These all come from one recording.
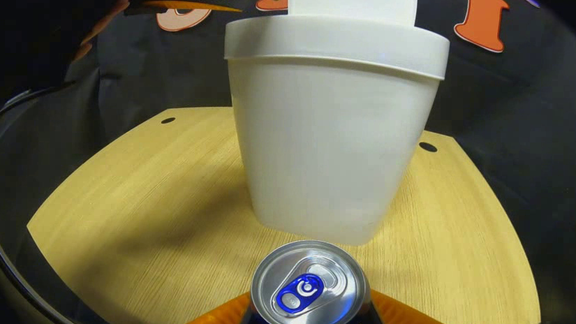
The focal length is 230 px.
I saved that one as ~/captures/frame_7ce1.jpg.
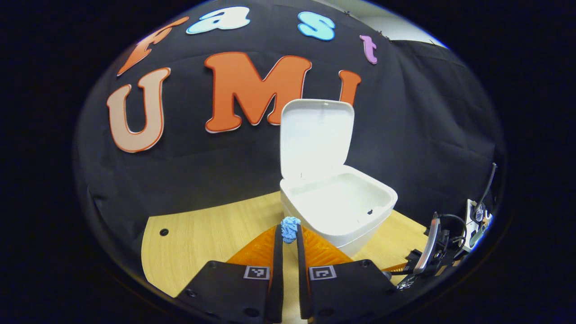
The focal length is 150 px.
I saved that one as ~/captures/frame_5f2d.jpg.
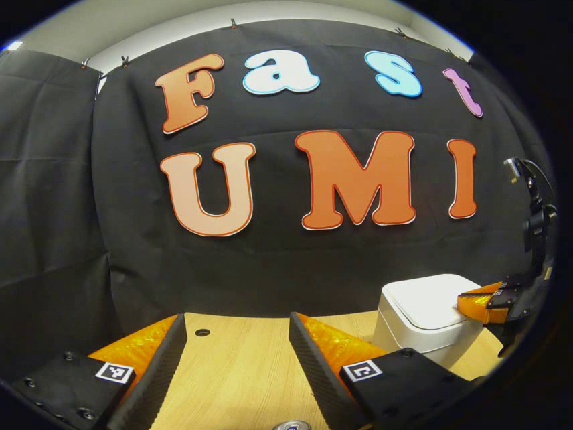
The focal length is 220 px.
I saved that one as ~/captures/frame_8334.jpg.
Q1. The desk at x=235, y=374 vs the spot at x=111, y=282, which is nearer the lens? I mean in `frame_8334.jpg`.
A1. the desk at x=235, y=374

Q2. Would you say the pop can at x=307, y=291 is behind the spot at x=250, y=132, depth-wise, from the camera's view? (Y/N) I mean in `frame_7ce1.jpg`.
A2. N

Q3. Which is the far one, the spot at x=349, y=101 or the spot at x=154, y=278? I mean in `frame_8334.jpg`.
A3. the spot at x=154, y=278

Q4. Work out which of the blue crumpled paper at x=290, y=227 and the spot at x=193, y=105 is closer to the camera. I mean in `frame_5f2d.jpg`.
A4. the blue crumpled paper at x=290, y=227

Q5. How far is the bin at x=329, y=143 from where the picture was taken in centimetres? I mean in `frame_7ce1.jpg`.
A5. 17.2 cm

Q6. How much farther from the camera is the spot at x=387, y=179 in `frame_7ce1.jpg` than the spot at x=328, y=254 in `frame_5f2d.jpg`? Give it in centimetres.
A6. 10.7 cm

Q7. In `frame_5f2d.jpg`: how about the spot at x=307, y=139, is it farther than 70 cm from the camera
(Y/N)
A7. N

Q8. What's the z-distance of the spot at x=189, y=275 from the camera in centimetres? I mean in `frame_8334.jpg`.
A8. 65.4 cm

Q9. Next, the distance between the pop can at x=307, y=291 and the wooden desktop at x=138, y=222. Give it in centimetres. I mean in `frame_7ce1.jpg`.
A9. 30.0 cm

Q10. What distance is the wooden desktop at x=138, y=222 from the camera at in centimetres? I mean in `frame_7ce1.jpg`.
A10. 27.5 cm

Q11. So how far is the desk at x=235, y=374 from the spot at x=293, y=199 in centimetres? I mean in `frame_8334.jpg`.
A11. 53.6 cm

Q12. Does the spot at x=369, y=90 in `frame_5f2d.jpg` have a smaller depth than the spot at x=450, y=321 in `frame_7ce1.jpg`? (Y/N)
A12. N

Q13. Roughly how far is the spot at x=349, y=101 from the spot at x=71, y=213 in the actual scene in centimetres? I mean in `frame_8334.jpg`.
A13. 95.7 cm

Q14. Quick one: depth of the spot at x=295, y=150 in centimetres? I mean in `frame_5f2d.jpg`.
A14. 30.8 cm

